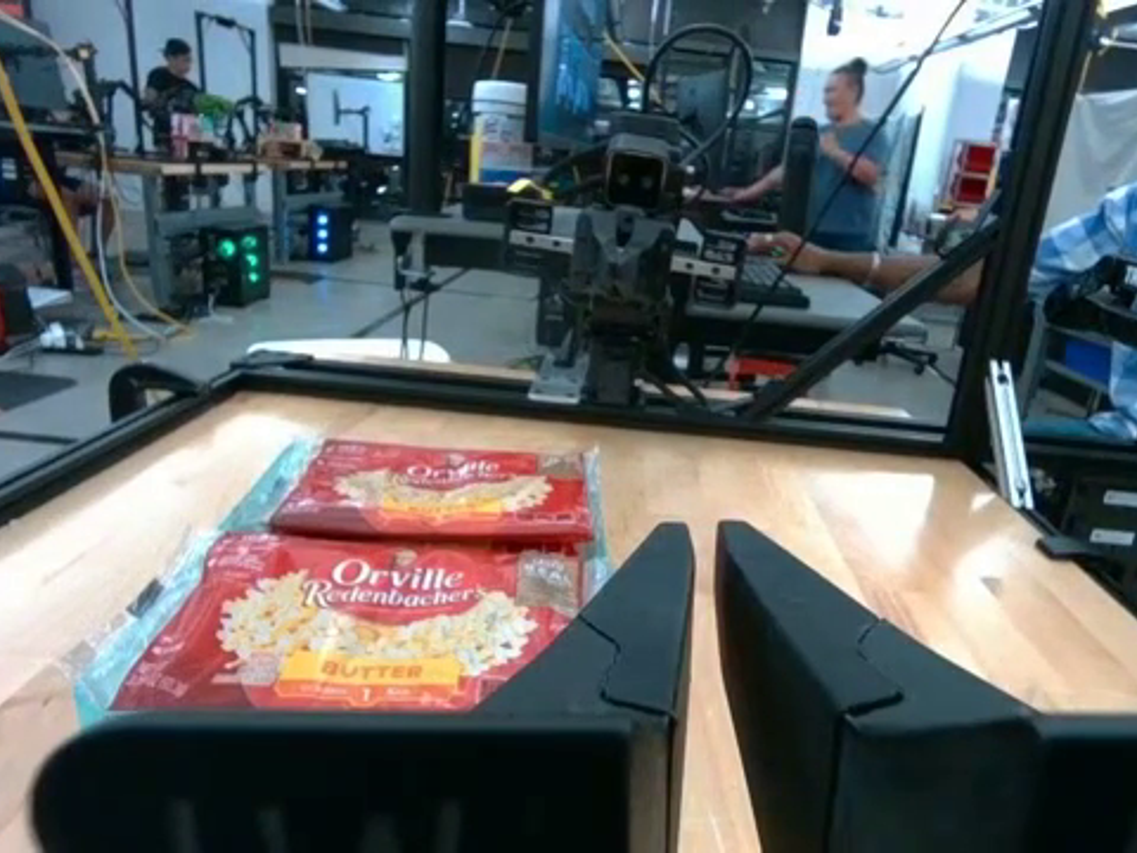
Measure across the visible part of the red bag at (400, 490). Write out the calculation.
Real span ~ 15.4 cm
Edge pixels: (295, 488), (589, 495)
Span in pixels = sqrt((589 - 295)**2 + (495 - 488)**2) = 294 px
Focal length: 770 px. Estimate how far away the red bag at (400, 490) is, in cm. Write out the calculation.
Distance = focal length * real span / span in pixels = 770 * 15.4 / 294 = 40.3 cm
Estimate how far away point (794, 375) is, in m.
0.750
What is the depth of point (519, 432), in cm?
71.6
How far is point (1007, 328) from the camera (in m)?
0.731
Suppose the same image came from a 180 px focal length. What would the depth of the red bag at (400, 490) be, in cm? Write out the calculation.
Distance = focal length * real span / span in pixels = 180 * 15.4 / 294 = 9.4 cm
